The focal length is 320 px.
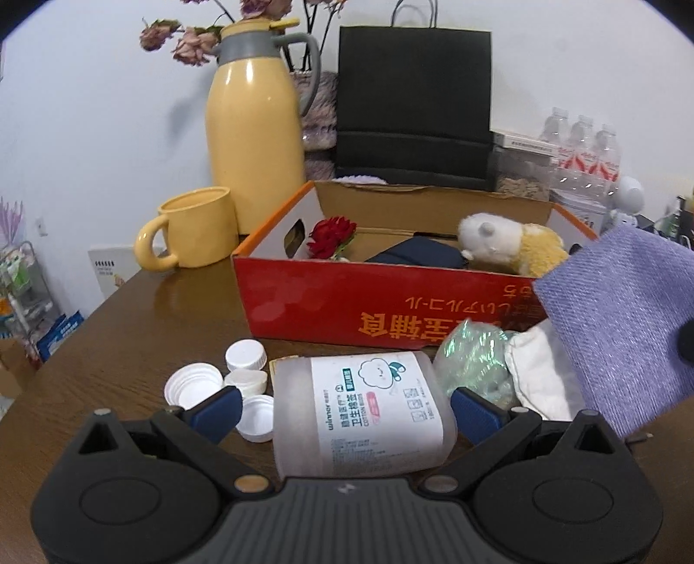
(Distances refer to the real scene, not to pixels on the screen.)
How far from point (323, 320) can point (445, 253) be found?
15.3 cm

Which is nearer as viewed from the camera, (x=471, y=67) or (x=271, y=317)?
(x=271, y=317)

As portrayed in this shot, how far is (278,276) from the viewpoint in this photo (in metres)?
0.20

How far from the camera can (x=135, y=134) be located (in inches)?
24.52

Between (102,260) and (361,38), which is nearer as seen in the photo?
(361,38)

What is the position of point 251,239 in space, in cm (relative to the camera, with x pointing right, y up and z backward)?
(-7.1, 5.5, -22.6)

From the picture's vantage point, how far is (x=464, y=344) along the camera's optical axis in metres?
0.16

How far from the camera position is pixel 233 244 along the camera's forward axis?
0.38 m

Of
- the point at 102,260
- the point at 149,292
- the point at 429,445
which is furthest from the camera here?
the point at 102,260

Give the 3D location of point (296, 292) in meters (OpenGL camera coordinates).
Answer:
(-0.034, 0.014, -0.211)

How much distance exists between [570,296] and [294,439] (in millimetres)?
151

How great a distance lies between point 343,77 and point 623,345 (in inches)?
20.54

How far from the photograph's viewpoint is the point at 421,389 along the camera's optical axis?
149 mm

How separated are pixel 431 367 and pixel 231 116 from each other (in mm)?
374

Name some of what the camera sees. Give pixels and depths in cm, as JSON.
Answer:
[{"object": "frosted plastic cotton-swab jar", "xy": [362, 412], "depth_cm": 13.8}, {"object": "brown wooden table", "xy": [130, 329], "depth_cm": 26.1}]

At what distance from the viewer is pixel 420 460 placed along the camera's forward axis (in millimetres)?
126

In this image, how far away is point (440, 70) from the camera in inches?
15.01

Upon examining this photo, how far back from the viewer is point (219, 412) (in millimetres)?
116
